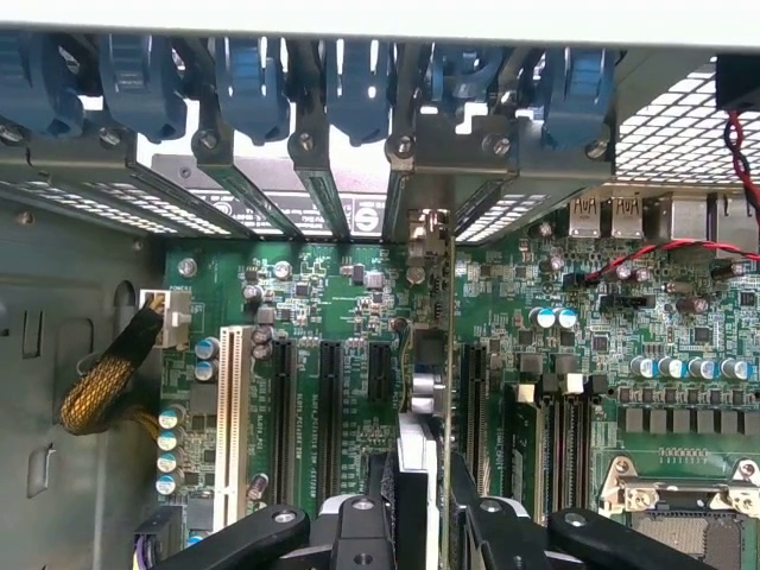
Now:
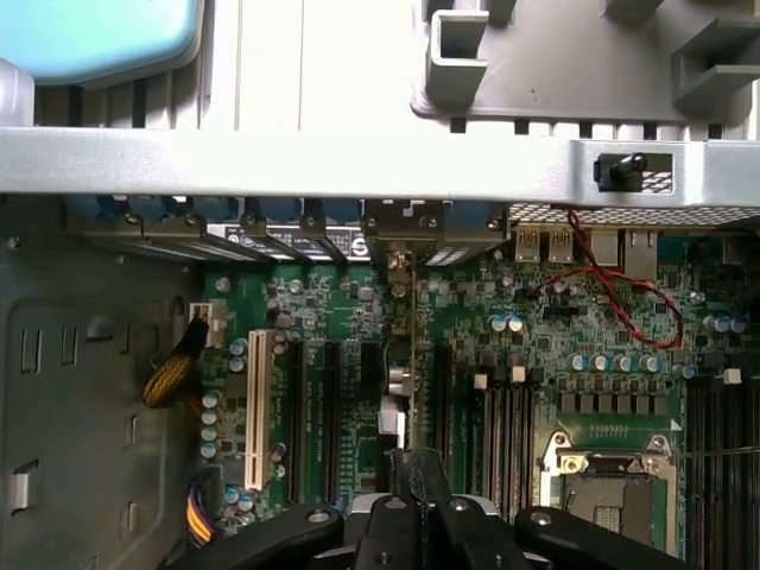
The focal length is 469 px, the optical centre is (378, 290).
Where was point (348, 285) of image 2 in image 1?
[351, 269]
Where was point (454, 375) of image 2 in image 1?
[487, 385]
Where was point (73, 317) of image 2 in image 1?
out of view
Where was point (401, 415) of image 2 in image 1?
[432, 443]
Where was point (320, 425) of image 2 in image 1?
[313, 450]
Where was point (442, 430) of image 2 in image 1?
[473, 456]
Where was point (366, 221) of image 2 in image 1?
[395, 142]
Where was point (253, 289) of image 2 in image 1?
[227, 273]
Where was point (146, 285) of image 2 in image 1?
[73, 261]
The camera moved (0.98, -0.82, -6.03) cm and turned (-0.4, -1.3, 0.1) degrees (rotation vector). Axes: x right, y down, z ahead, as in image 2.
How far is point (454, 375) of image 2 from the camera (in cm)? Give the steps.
In image 1: (487, 385)
Lens distortion: small
Corrected for the turn = (487, 385) rotated by (0.4, 1.3, -0.1) degrees = (498, 382)
Parallax in x = 498 − 454 = 44 px
Pixels from centre = 498 − 378 = 120 px
Depth = (focal length × move right − pixels from centre × move ahead) / parallax = (469 × 0.98 − 120 × (-6.03)) / 44 = (459.62 − (-723.6)) / 44 = 1183.22 / 44 = 26.9 cm
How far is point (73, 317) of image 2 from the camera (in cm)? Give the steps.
In image 1: out of view, so can't triangulate
Depth by eye ≈ 16.6 cm
